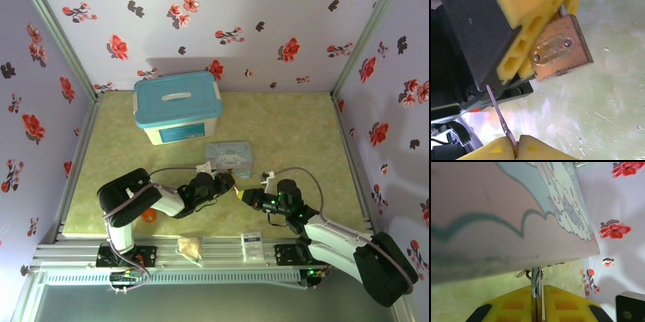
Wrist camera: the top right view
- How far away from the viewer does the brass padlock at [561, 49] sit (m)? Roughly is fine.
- Approximately 0.11 m.
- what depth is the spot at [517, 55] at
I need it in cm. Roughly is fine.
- Roughly 11 cm.
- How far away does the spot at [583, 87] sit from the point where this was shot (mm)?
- Its depth is about 188 mm.
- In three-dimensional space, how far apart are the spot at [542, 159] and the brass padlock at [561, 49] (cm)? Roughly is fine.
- Looks like 5 cm.
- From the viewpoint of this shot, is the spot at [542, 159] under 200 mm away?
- yes
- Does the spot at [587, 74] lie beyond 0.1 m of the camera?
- yes
